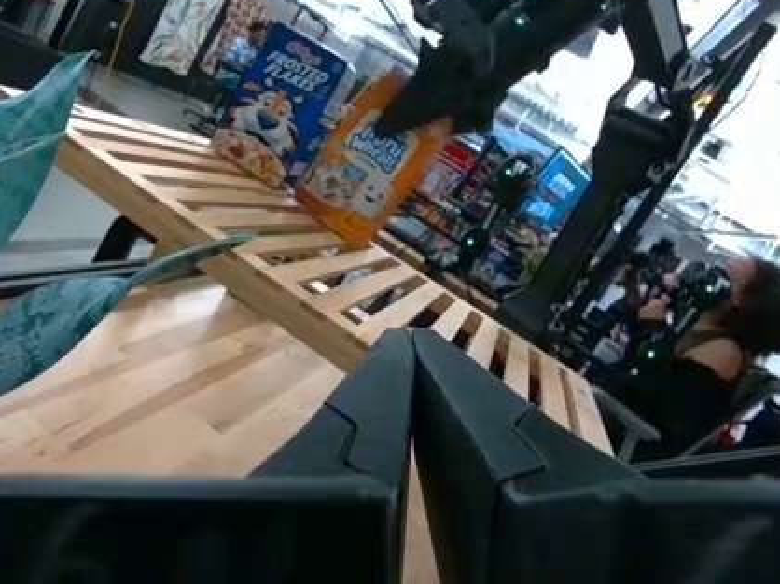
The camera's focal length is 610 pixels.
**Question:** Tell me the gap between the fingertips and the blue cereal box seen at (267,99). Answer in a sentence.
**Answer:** The distance separating the blue cereal box seen at (267,99) from the fingertips is 42.9 centimeters.

